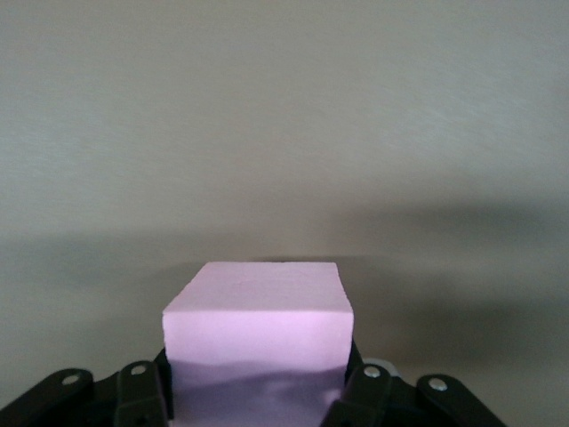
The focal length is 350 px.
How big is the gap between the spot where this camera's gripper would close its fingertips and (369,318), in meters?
0.07

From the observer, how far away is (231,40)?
0.19 m

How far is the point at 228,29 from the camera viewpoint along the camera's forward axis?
0.19 metres

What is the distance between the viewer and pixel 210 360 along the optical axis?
4.52 inches

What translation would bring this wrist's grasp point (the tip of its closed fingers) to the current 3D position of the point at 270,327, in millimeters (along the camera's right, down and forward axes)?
(5, -26, -51)

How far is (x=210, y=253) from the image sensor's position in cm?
20.4

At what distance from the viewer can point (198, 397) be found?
0.388 feet

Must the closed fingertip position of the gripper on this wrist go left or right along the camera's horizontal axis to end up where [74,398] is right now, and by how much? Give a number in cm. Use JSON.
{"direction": "left", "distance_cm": 5.2}

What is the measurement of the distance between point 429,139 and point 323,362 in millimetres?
144

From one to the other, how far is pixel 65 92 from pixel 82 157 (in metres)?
0.04

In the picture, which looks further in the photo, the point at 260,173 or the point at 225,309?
the point at 260,173

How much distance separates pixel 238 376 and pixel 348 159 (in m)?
0.13

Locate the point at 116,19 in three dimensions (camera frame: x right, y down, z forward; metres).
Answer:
(-0.096, -0.111, 0.192)

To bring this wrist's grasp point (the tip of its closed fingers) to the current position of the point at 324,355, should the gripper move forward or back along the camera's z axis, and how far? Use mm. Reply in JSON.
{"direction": "back", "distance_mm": 48}

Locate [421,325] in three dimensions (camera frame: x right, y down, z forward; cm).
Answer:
(8.2, 6.6, 21.0)

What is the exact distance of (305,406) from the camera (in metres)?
0.12

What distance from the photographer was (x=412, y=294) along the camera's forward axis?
0.682 ft

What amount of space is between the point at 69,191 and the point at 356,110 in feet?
0.57

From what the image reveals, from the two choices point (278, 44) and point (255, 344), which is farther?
point (278, 44)

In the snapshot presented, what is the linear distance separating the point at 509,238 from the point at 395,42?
134 millimetres

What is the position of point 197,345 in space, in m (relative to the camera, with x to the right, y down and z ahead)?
(-0.030, 0.042, 0.114)

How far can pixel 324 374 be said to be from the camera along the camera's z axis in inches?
4.62

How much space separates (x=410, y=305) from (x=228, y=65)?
0.581 ft

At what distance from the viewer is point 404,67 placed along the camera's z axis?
0.643 ft
